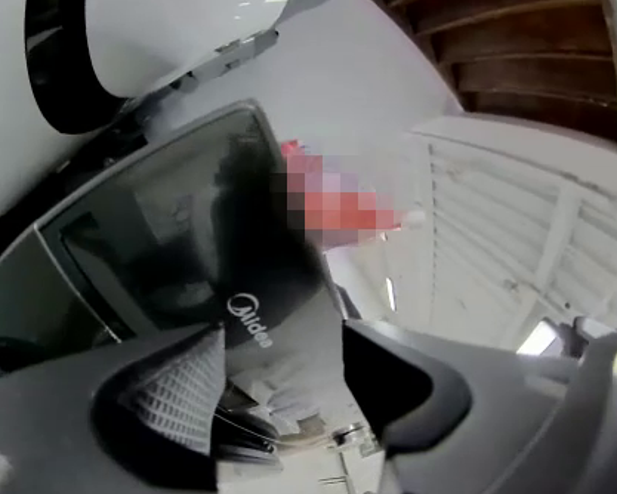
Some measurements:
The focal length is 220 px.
Pixel (375, 181): more than 100cm from the lens or not? (yes/no)
=> Yes
Pixel (295, 123): more than 200cm from the lens or not? (yes/no)
=> No
Pixel (419, 280): more than 300cm from the lens or not? (yes/no)
=> Yes
Pixel (435, 129): more than 100cm from the lens or not? (yes/no)
=> Yes
Pixel (475, 179): more than 76cm from the lens or not? (yes/no)
=> Yes
Pixel (472, 119): more than 60cm from the lens or not? (yes/no)
=> Yes
